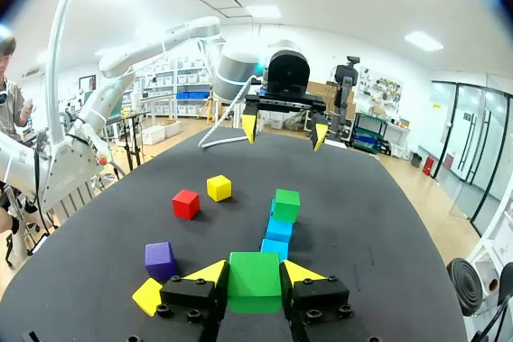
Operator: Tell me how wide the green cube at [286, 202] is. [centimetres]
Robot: 2.9 centimetres.
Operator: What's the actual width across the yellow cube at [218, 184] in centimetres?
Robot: 4.1 centimetres.
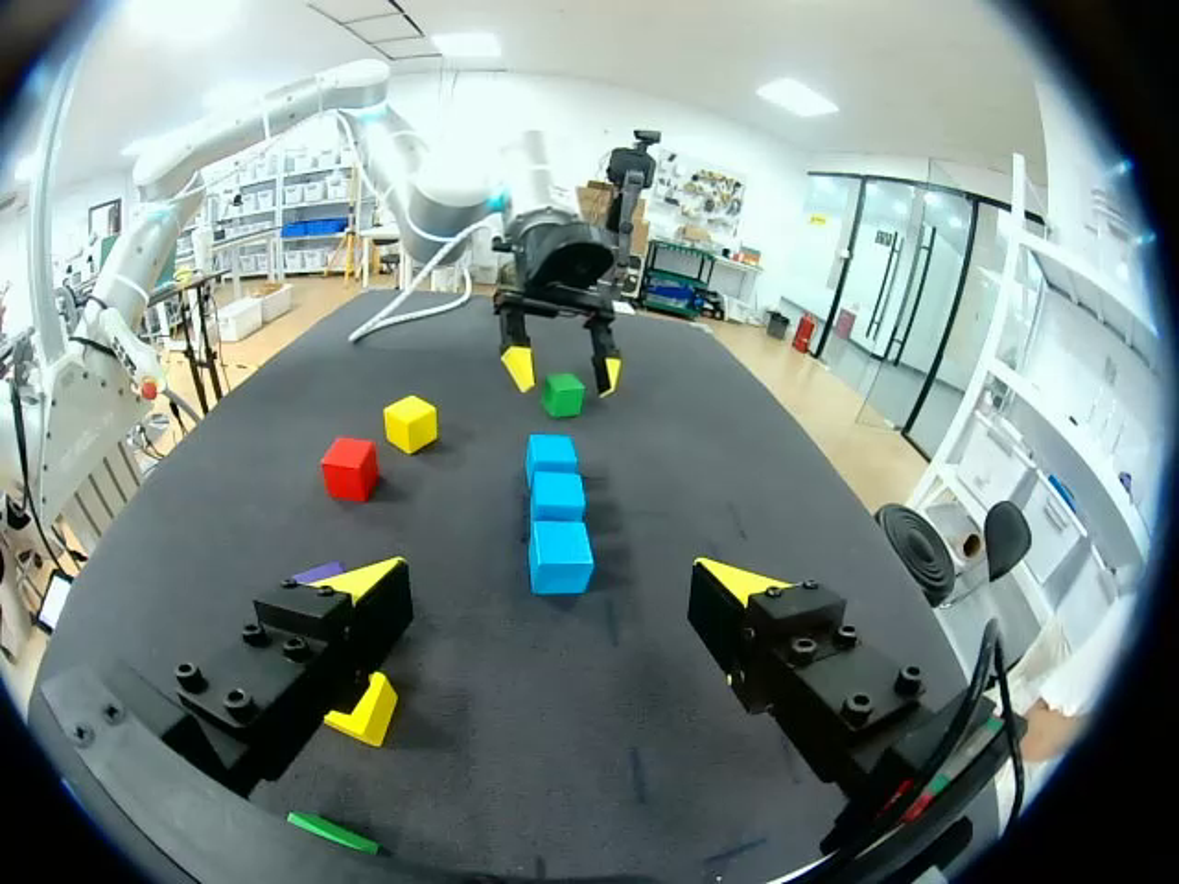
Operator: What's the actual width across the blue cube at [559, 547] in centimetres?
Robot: 3.2 centimetres.
